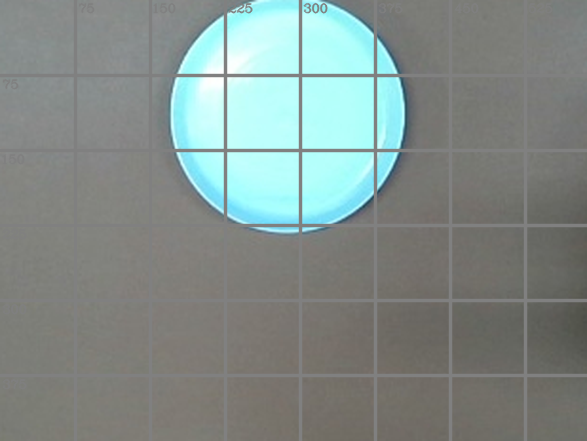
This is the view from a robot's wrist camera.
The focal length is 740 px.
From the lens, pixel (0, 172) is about 616 mm away.
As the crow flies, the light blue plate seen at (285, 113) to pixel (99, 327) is 243 mm.
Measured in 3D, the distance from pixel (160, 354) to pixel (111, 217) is 125 mm.
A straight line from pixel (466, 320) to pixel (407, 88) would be 198 mm long.
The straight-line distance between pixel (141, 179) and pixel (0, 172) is 120 mm.
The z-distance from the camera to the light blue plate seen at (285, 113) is 593 mm.
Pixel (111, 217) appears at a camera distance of 618 mm.
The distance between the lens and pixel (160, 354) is 632 mm.
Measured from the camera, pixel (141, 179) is 613 mm away.
